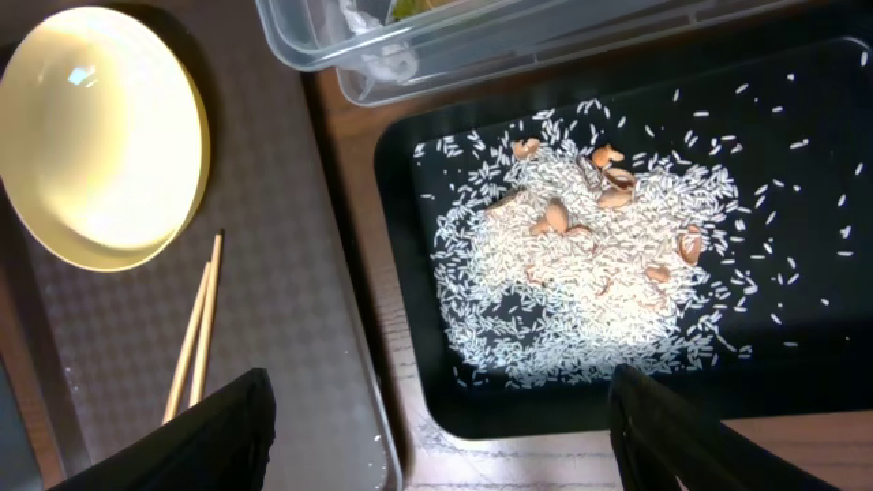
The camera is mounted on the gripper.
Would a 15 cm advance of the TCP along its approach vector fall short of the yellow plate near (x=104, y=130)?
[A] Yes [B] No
A
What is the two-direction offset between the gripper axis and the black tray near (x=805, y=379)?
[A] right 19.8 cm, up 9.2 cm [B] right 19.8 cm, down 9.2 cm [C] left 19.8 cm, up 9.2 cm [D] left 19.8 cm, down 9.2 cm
B
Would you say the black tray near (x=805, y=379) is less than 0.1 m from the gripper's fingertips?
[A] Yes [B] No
B
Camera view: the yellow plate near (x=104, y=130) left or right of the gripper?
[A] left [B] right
A
